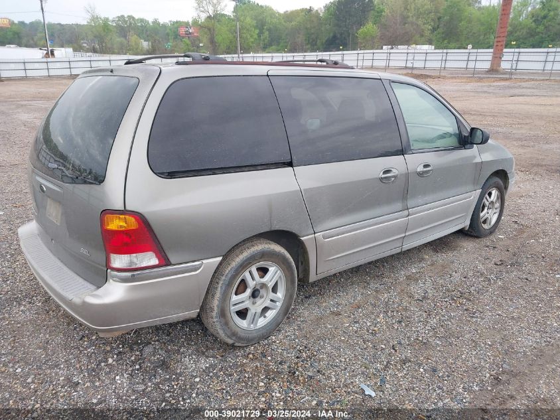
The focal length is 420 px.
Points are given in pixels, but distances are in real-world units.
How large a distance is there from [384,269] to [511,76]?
3805 centimetres

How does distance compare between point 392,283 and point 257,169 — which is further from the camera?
point 392,283

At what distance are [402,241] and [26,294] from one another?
3.18 m

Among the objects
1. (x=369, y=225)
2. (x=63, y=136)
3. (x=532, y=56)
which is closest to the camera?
(x=63, y=136)

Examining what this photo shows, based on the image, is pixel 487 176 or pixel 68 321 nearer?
pixel 68 321

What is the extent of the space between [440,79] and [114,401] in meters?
34.4

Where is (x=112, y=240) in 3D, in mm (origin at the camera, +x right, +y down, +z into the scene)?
(-897, 163, 2255)

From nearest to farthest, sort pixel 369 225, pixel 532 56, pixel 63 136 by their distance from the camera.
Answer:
pixel 63 136 < pixel 369 225 < pixel 532 56

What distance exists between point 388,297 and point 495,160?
2.10 metres

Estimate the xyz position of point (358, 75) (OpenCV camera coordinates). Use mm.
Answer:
(636, -1084, 3406)

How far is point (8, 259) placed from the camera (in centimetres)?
406

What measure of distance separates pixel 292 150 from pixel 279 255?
72 cm

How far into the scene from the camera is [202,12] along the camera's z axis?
246 feet

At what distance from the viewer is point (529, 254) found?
4.36 m

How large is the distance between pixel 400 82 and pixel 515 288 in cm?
207

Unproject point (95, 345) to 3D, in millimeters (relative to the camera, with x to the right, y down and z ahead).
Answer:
(-1245, 912, 2839)

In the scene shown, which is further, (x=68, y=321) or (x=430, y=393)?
(x=68, y=321)

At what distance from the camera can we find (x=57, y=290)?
2544 millimetres

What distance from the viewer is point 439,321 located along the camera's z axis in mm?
3185

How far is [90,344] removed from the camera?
112 inches

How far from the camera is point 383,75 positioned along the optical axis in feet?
11.8

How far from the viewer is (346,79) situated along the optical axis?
3.32 metres

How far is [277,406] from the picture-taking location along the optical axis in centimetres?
237
